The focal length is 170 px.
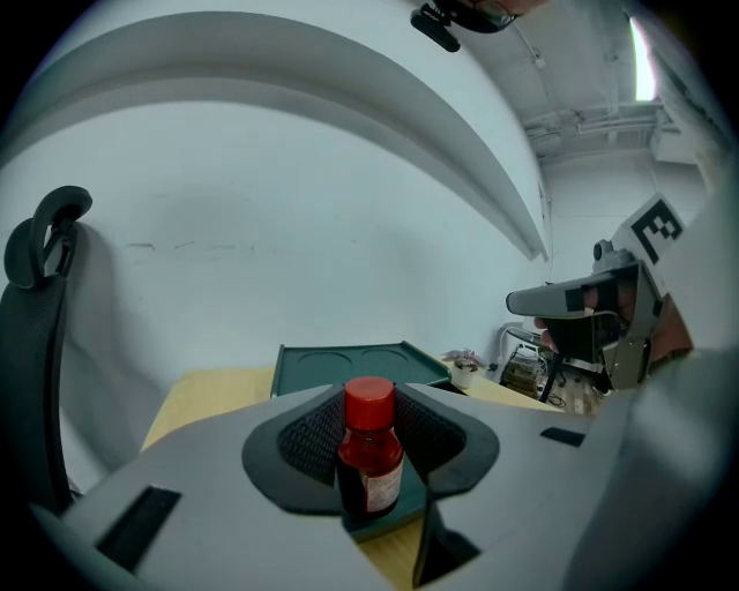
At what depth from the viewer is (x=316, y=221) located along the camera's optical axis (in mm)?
352

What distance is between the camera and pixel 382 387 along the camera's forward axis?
0.344 ft

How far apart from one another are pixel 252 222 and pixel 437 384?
1.386ft

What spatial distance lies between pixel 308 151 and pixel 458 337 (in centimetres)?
84.2

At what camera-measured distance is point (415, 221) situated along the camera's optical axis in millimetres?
500

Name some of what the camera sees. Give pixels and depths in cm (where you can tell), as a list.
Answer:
- small bottle (373, 471)
- box (346, 367): 24.1 cm

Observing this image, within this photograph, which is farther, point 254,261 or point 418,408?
point 254,261

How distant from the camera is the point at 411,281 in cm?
51.7

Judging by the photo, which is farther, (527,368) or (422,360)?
(527,368)

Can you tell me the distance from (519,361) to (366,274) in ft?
5.651

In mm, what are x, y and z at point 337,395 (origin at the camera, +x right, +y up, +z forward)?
(-19, -59, 96)

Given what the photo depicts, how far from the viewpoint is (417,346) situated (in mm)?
562

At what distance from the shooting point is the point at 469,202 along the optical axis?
2.202 feet

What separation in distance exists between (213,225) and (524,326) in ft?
4.436

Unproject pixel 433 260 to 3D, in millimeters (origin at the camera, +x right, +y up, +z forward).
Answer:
(215, 123, 563)

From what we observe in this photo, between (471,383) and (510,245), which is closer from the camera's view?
(471,383)

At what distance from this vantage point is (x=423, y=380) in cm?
22.2

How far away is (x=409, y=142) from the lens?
45.9 cm
